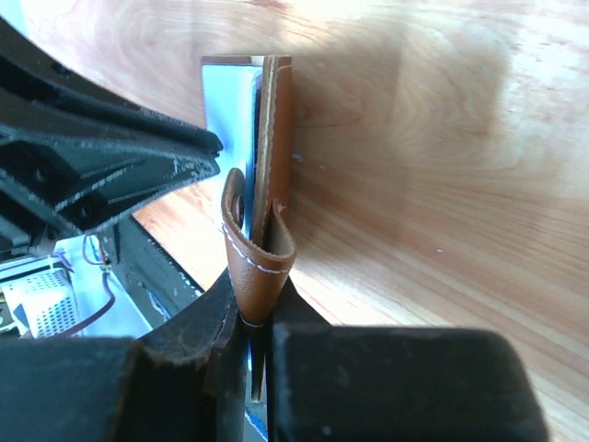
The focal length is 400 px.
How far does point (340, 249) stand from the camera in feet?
0.583

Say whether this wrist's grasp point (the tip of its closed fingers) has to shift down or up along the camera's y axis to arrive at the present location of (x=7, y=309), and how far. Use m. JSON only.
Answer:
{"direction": "down", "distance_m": 0.272}

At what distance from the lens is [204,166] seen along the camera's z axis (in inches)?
7.52

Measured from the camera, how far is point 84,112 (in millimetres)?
175

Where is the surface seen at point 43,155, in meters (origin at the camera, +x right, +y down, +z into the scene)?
(-0.112, -0.030, 0.170)

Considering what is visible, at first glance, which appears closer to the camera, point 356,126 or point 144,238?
point 356,126

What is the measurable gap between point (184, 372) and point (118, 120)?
0.167 metres

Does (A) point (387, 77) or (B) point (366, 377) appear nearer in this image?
(B) point (366, 377)

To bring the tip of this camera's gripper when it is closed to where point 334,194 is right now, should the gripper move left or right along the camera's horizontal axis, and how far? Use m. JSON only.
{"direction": "right", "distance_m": 0.031}

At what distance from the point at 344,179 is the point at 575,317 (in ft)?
0.292

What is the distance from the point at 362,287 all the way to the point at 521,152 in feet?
0.278

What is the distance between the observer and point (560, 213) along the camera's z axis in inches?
4.28

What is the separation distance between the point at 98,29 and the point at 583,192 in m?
0.379

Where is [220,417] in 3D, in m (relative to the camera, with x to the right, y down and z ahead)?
(-0.012, 0.031, 0.061)

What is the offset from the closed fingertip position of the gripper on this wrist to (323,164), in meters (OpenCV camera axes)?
(0.026, -0.042, 0.022)

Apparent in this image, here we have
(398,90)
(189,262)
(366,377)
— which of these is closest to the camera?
(366,377)

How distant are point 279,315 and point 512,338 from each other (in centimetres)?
8.3

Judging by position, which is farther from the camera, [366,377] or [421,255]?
[421,255]

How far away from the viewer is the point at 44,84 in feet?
0.540

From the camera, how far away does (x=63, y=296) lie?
86.4 centimetres

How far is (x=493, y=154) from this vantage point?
11.8 centimetres

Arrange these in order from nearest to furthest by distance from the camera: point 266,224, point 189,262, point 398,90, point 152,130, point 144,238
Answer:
point 266,224 < point 398,90 < point 152,130 < point 189,262 < point 144,238

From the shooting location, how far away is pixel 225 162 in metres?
0.208

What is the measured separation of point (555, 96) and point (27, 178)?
19.6 centimetres

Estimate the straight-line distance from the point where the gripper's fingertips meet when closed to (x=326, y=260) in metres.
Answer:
0.047

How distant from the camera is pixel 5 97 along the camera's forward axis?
5.84 inches

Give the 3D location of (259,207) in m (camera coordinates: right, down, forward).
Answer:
(-0.009, -0.003, 0.100)
